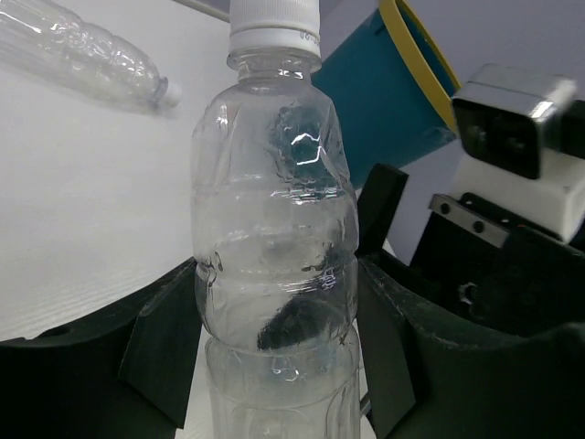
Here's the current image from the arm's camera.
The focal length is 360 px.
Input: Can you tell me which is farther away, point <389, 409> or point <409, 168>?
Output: point <409, 168>
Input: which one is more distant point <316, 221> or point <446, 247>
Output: point <446, 247>
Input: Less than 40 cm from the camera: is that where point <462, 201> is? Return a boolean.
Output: true
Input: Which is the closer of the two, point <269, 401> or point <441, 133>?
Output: point <269, 401>
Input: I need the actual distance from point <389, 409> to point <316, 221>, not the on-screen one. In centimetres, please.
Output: 5.9
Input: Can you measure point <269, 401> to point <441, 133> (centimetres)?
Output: 44.8
